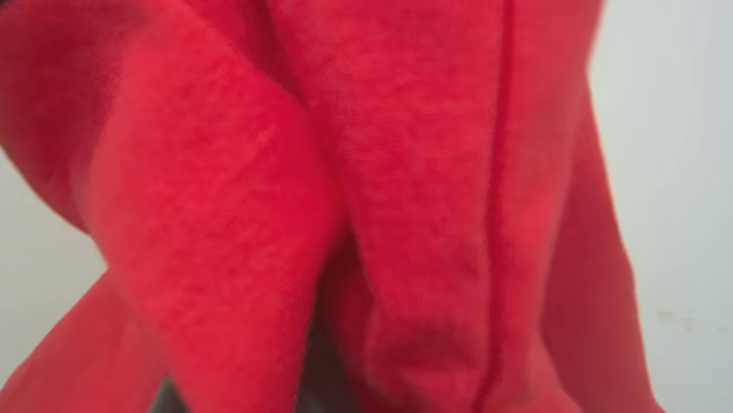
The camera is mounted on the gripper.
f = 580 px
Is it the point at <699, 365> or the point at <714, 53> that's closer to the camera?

The point at <714, 53>.

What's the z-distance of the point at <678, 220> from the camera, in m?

0.593 m.

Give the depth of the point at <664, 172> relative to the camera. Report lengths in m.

0.589 m.

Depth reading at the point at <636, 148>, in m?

0.600 m.

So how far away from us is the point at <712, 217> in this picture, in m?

0.574 m.

